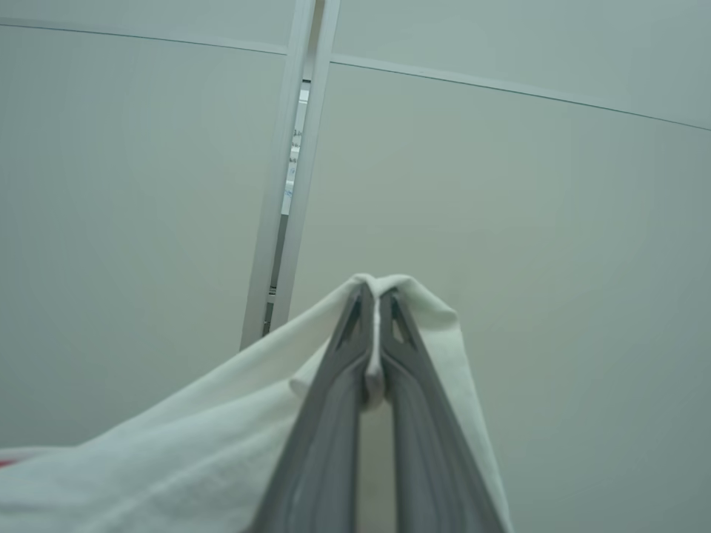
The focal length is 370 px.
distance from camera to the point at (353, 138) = 628 mm
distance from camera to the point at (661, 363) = 643 mm
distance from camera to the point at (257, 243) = 621 mm
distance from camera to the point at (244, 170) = 633 mm
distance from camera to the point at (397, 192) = 624 mm
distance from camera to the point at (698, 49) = 632 mm
